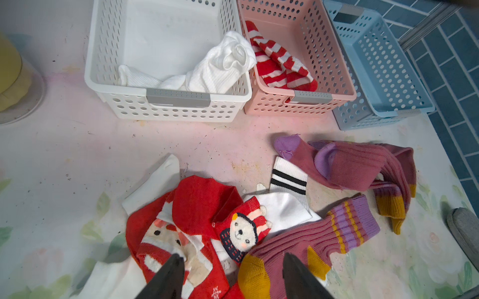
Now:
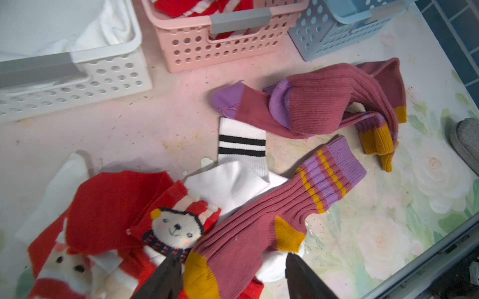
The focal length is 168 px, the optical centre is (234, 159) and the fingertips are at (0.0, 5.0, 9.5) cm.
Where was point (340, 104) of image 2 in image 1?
[373, 172]
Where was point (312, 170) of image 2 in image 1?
[339, 216]
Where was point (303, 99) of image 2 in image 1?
[345, 161]
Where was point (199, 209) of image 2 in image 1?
[260, 222]
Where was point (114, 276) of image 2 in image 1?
[197, 257]
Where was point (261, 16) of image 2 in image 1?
[326, 98]
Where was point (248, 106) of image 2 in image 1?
[301, 154]
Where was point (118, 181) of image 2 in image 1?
[206, 184]
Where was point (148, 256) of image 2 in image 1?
[214, 249]
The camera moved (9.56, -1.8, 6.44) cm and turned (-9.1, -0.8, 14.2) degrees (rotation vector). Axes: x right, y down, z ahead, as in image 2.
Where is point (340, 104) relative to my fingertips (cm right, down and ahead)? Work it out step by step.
Same point in image 1: (373, 172)
Lens distortion: small
With the camera's turn undone = (373, 172) rotated by (9.1, 0.8, -14.2) degrees = (375, 110)
Parallax in x = 375 - 340 = 35 px
Pixels from centre = 375 - 234 = 141 px
Depth = (focal length × move right - pixels from centre × move ahead) / parallax = (168 × 9.56 - 141 × 6.44) / 35 = (1606.08 - 908.04) / 35 = 698.04 / 35 = 19.9 cm
Right of the camera ≈ 12.7 cm
Down from the camera ≈ -6.2 cm
Offset = (right, down, depth) - fingertips = (12.7, -6.2, 19.9) - (0.0, 5.0, 9.5) = (12.7, -11.2, 10.4) cm
Would closing now pinch that exact spot? no
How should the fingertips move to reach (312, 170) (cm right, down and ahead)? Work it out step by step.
Same point in image 1: (339, 216)
Lens distortion: small
With the camera's turn undone = (339, 216) rotated by (9.1, 0.8, -14.2) degrees = (347, 161)
Parallax in x = 347 - 312 = 35 px
Pixels from centre = 347 - 234 = 113 px
Depth = (focal length × move right - pixels from centre × move ahead) / parallax = (168 × 9.56 - 113 × 6.44) / 35 = (1606.08 - 727.72) / 35 = 878.36 / 35 = 25.1 cm
Right of the camera ≈ 11.8 cm
Down from the camera ≈ 1.5 cm
Offset = (right, down, depth) - fingertips = (11.8, 1.5, 25.1) - (0.0, 5.0, 9.5) = (11.8, -3.5, 15.6) cm
Would closing now pinch that exact spot? no
